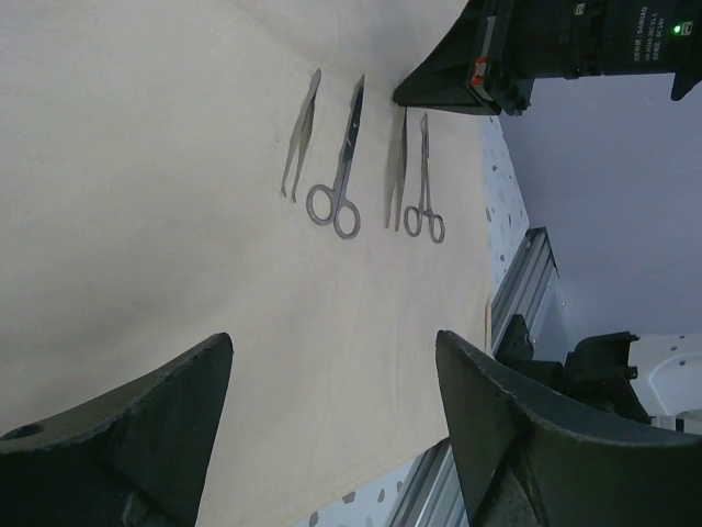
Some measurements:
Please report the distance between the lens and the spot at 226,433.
Maybe 23.0 cm.
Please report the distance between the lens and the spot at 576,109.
Maybe 57.2 cm.
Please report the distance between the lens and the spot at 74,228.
Maybe 18.2 cm.
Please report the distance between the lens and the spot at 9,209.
Maybe 16.6 cm.
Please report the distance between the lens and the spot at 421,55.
Maybe 42.3 cm.
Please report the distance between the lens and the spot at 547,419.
Maybe 7.4 cm.
